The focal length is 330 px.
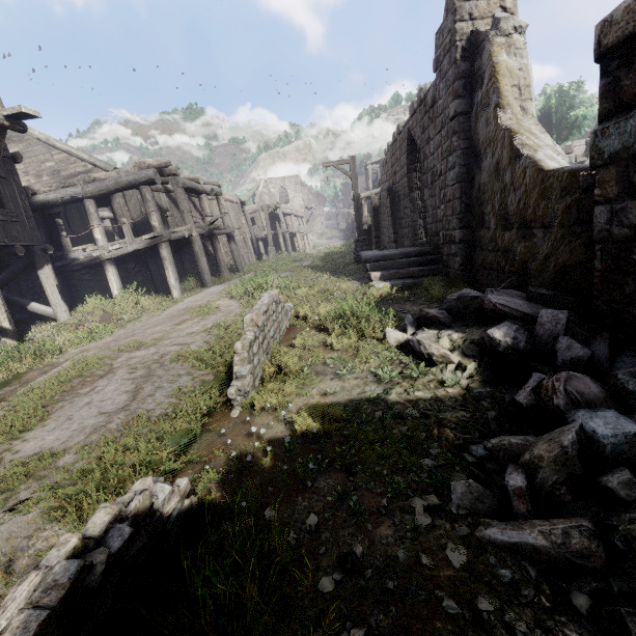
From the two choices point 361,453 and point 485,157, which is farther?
point 485,157

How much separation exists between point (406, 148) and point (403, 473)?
13.1 metres

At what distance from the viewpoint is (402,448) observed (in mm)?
3287

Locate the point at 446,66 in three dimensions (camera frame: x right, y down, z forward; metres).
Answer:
(3.01, -5.89, 7.74)

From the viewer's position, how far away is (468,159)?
7722 mm

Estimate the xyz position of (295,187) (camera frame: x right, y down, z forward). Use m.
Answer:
(-3.72, -21.13, 53.25)

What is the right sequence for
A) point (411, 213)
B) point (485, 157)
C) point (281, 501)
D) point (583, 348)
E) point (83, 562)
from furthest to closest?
point (411, 213) → point (485, 157) → point (583, 348) → point (281, 501) → point (83, 562)

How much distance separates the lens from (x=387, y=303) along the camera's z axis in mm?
7992

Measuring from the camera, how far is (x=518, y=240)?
6.12m

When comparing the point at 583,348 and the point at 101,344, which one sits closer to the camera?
the point at 583,348

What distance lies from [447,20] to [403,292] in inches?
246

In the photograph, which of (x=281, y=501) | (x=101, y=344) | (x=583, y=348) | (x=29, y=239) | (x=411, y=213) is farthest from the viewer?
(x=411, y=213)

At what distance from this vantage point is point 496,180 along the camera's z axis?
6.65 meters

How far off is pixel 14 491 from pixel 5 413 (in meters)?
2.12

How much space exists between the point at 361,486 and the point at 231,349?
3445 millimetres

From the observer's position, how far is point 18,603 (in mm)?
1491

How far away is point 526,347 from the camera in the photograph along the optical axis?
3.99 m

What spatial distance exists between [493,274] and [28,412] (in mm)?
8707

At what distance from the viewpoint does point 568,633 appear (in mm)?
1893

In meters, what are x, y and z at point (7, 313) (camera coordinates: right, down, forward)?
(-8.73, -0.12, 9.23)

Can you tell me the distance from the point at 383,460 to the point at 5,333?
11075mm

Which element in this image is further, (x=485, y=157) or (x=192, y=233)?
(x=192, y=233)

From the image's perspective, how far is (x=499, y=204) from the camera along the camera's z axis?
664 cm
